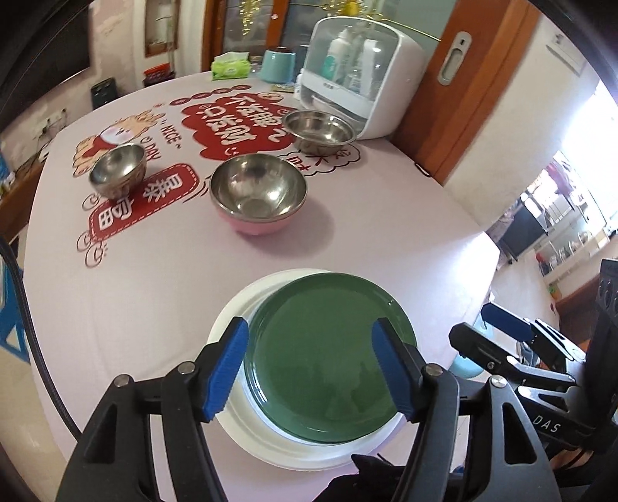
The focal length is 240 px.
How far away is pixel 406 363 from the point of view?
81 millimetres

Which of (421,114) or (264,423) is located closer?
(264,423)

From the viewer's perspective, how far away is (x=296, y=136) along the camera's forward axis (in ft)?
1.24

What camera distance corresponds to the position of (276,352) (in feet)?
0.69

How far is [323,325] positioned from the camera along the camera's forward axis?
0.23 meters

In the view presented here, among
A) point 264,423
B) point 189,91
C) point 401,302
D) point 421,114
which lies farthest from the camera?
point 189,91

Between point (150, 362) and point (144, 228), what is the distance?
7.39 inches

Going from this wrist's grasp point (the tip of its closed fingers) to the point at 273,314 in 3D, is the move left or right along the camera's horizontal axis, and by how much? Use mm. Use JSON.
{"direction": "left", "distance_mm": 33}

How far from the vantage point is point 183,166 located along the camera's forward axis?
14.00 inches

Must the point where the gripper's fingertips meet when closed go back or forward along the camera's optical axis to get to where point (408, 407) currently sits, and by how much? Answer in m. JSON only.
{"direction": "back", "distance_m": 0.064}

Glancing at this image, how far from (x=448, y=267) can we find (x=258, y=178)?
33.4 centimetres

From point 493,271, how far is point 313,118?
1.656 ft

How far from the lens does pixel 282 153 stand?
41.6 cm

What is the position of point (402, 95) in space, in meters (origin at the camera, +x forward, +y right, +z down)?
(0.399, 0.209, -0.367)

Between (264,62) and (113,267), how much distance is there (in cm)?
76.9

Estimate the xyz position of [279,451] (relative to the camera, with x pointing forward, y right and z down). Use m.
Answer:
(0.173, -0.027, 0.181)

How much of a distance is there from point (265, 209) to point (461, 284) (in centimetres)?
33.8

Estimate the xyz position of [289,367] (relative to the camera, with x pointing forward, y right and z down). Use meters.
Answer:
(0.204, -0.017, 0.097)

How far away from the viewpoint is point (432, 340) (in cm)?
28.2

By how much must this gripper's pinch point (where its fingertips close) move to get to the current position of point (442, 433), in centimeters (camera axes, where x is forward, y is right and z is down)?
(-8.5, 3.8, 1.3)

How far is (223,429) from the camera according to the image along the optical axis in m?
0.19

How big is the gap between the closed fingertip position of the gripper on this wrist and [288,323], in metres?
0.10

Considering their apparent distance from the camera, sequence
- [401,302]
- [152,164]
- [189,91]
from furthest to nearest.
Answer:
1. [189,91]
2. [152,164]
3. [401,302]

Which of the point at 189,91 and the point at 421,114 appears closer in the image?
the point at 421,114

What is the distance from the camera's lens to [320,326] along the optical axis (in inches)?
9.00

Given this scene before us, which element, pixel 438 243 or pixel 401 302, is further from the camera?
pixel 438 243

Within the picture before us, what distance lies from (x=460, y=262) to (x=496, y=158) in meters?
0.26
